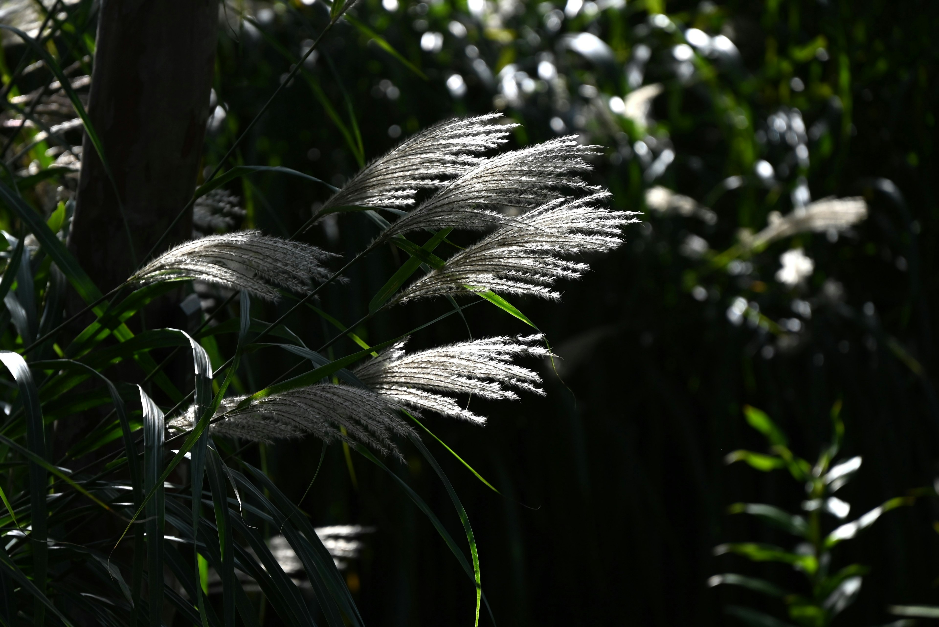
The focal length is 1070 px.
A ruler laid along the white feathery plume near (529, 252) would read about 0.264 metres.
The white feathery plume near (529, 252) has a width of 0.085 metres.
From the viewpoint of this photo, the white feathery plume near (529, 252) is 1.135 metres away.
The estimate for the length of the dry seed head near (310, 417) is 0.246 metres.
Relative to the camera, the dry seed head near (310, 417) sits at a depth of 1.084 metres.
